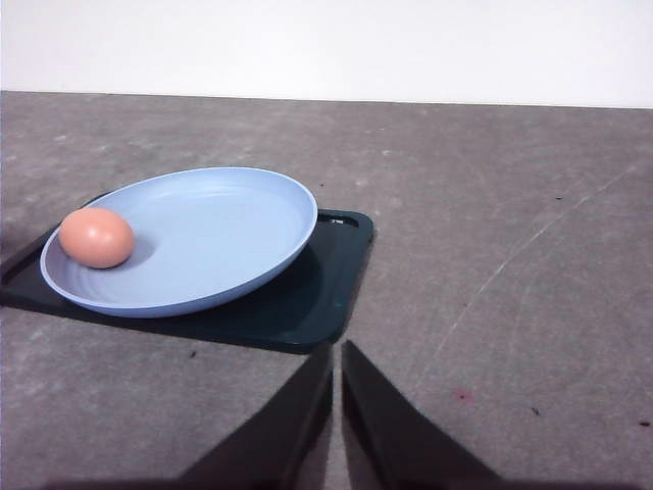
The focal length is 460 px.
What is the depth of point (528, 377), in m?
0.26
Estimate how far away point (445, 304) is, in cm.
31.4
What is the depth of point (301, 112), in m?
0.67
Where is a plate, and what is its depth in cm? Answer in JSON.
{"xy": [218, 232], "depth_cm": 37.9}
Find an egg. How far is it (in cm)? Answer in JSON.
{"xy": [96, 235], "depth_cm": 32.5}
